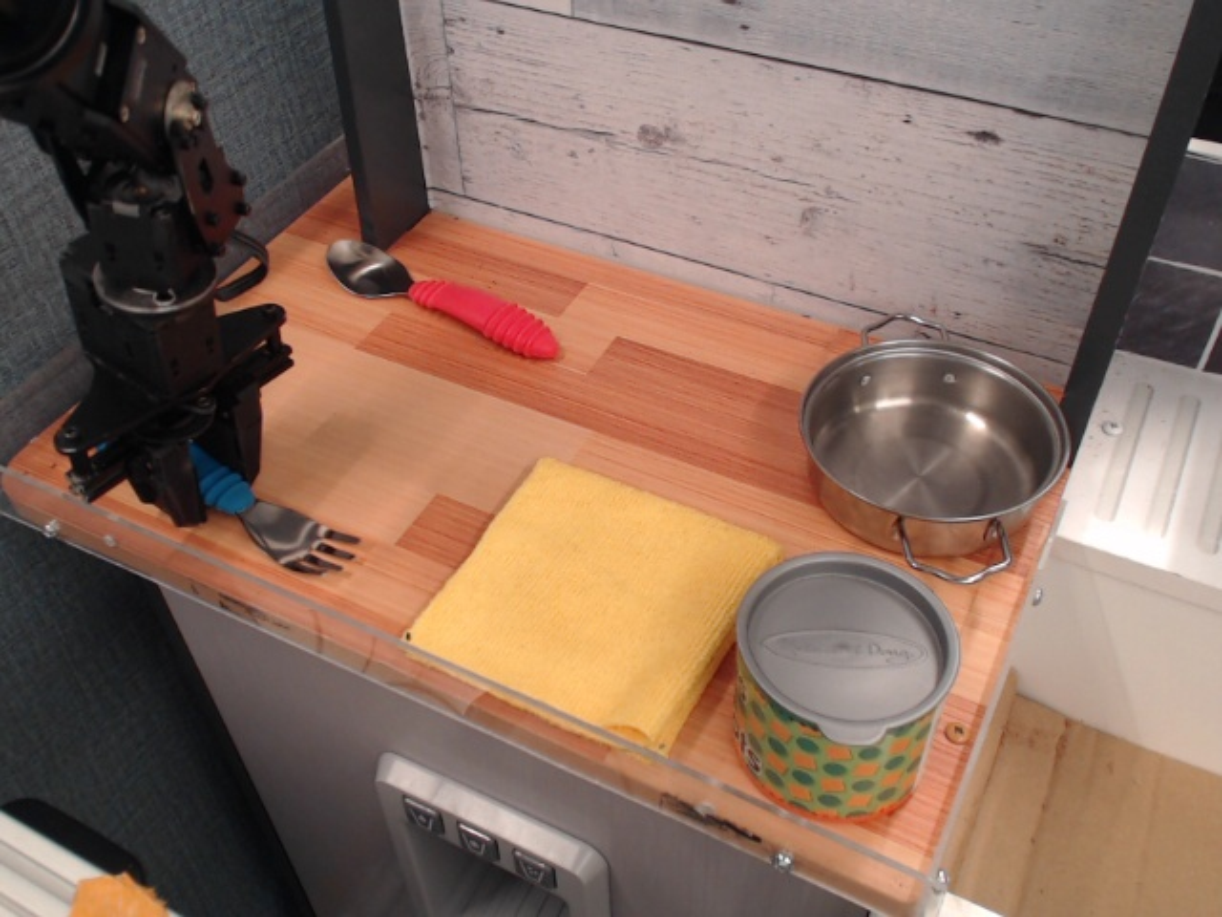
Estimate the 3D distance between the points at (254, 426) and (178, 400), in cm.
4.5
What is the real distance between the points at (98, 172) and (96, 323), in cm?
5.7
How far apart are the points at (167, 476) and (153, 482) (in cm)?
0.5
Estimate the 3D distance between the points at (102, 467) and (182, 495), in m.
0.037
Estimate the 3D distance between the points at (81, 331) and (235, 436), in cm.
7.0
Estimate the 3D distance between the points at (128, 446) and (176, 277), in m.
0.074
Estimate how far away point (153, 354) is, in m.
0.407
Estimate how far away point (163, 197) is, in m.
0.375
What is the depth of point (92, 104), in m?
0.326
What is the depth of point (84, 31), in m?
0.286
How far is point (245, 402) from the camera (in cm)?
45.4
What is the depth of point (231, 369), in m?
0.453
